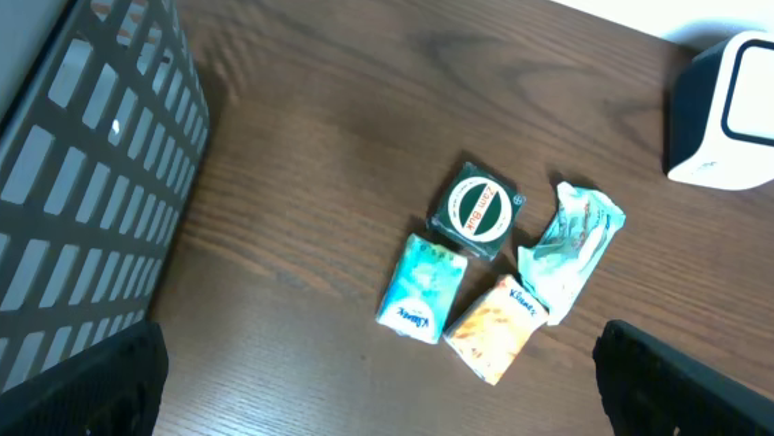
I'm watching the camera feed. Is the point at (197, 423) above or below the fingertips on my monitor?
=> below
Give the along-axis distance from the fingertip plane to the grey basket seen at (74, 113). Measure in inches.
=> 3.4
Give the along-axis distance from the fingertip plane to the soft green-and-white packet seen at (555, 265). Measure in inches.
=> 9.0
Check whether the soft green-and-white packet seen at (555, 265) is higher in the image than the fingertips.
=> yes
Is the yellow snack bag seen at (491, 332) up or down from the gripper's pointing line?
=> down
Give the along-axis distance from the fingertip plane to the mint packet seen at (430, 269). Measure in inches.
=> 8.8
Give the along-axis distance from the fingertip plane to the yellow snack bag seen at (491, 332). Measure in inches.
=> 7.7
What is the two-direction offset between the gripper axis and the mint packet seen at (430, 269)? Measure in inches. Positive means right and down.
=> +1.7, +5.6
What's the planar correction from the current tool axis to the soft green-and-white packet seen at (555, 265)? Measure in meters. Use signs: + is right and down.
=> +0.145, +0.143
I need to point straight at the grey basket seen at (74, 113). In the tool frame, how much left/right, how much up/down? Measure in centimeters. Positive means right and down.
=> -11.1, -2.6
